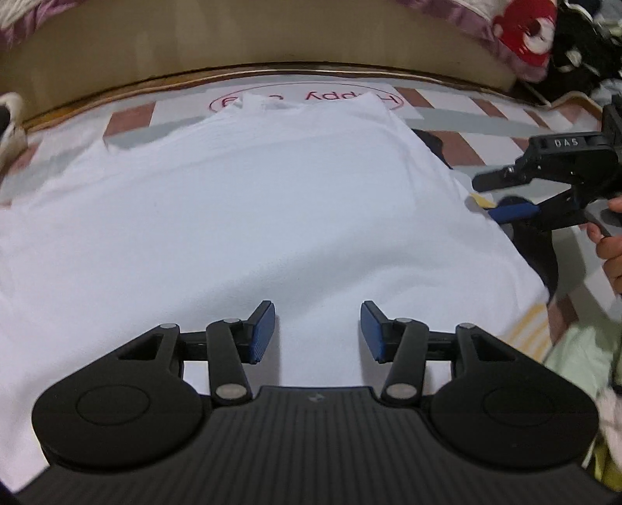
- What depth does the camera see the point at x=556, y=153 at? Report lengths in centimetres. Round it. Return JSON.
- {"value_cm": 16}
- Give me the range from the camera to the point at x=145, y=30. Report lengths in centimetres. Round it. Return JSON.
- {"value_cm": 30}
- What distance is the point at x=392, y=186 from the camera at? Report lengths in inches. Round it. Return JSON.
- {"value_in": 9}
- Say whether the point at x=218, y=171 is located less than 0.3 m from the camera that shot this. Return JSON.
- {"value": true}
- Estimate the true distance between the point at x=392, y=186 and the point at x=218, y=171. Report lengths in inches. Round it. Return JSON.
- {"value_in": 6}
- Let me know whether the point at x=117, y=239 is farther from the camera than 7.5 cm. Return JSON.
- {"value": true}
